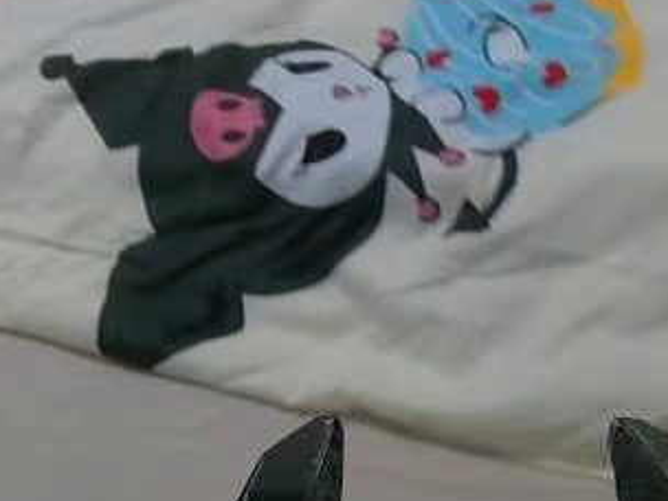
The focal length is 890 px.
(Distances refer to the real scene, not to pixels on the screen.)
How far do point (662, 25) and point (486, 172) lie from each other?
119 millimetres

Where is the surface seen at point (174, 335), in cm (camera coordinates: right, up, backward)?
(-7.0, -3.9, -40.8)

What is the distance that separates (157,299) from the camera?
0.417 metres

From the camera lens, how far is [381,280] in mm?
383

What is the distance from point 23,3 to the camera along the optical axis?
1.718ft

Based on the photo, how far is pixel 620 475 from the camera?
0.108 m

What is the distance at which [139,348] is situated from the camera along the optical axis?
16.16 inches

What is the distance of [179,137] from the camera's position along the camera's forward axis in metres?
0.440

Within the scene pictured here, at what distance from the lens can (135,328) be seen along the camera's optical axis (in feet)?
1.358

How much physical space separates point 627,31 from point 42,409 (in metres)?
0.318

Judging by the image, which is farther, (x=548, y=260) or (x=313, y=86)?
(x=313, y=86)

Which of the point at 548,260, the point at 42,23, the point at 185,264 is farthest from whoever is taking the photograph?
the point at 42,23

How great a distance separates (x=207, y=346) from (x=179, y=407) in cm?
3.0

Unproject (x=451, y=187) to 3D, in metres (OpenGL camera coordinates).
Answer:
(0.050, 0.025, -0.384)

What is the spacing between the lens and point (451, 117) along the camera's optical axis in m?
0.404

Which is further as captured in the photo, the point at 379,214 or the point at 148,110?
the point at 148,110

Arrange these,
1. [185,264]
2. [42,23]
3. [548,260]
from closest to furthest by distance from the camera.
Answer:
[548,260] → [185,264] → [42,23]

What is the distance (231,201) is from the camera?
420 mm

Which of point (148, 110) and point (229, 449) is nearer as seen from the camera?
point (229, 449)

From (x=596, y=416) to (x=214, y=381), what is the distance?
16.4 centimetres

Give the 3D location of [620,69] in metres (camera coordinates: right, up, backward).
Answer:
(0.128, 0.080, -0.402)

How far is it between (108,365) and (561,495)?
0.211 m

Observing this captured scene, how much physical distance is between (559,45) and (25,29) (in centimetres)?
28.1
